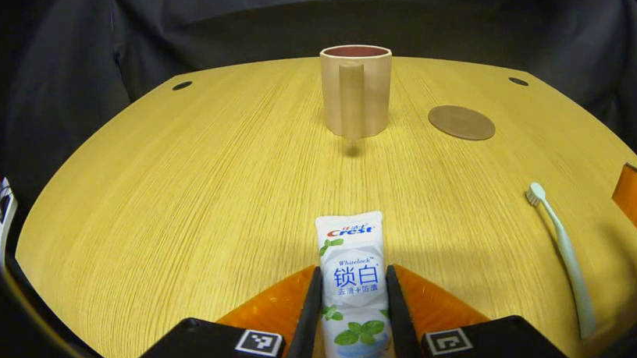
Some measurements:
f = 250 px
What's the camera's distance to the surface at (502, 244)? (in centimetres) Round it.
It's 14 cm away.
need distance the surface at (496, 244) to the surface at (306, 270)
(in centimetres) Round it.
It comes to 13 cm.
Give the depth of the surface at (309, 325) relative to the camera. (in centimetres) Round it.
Its depth is about 9 cm.
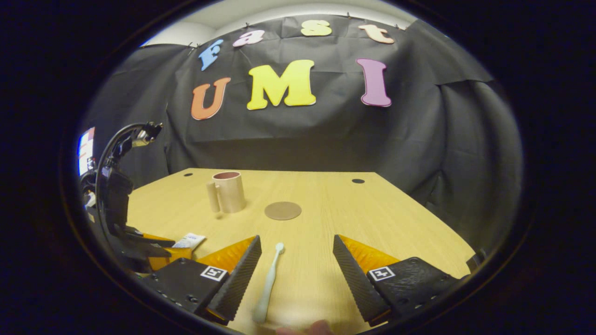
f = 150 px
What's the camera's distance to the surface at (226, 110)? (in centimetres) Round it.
It's 70 cm away.
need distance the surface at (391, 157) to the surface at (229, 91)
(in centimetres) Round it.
It comes to 96 cm.
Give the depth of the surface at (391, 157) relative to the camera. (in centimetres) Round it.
Its depth is about 61 cm.
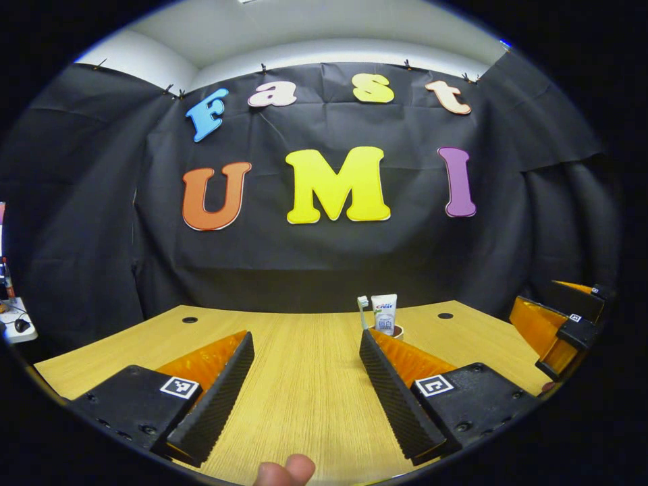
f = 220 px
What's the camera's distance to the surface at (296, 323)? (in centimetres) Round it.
It's 63 cm away.
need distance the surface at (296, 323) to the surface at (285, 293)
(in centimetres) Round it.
It comes to 14 cm.
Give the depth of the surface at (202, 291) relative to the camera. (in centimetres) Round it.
Its depth is about 72 cm.
